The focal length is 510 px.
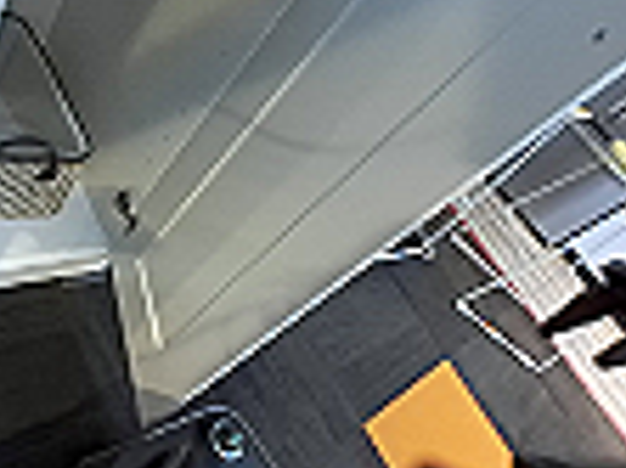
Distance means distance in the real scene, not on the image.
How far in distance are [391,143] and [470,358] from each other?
159.3 cm

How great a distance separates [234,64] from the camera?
813 millimetres

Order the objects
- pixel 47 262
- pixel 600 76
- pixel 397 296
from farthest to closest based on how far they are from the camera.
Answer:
pixel 397 296 → pixel 47 262 → pixel 600 76

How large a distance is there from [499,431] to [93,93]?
5.428ft

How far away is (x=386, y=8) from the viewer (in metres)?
0.63

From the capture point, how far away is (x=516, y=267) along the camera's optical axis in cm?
287.8

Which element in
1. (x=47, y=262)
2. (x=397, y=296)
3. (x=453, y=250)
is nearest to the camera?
(x=47, y=262)

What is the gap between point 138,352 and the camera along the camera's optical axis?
3.098 ft

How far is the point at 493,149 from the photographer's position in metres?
0.53

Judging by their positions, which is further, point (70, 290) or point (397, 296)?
point (397, 296)

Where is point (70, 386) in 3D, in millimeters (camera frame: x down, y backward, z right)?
(290, -906, -461)

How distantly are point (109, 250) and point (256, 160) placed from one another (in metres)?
0.48

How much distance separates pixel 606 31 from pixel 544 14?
60 mm

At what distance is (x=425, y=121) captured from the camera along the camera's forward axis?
58.2 centimetres

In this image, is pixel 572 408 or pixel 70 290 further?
pixel 572 408

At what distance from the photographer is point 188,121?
0.89 metres

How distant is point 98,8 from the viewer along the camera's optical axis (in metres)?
1.04

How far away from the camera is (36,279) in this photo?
98.5 cm

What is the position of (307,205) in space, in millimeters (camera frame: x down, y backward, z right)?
(-38, -689, -9)

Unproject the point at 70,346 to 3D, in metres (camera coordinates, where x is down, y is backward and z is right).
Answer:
(0.226, -0.956, -0.484)

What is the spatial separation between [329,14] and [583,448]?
2159mm

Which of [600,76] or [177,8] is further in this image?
[177,8]

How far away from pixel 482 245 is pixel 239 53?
89.25 inches
